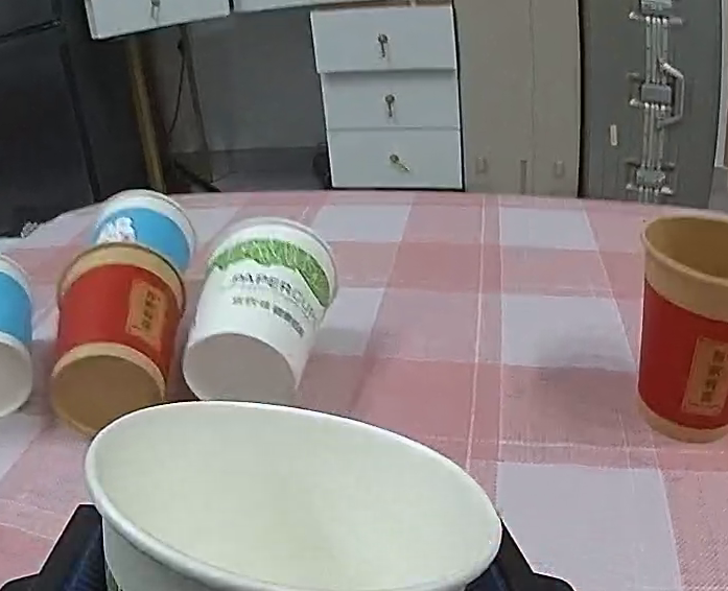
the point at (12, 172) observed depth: 1.823 meters
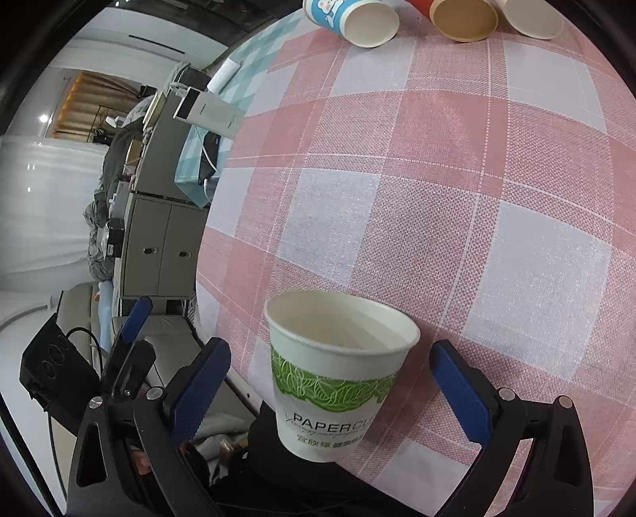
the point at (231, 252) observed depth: 0.245 meters
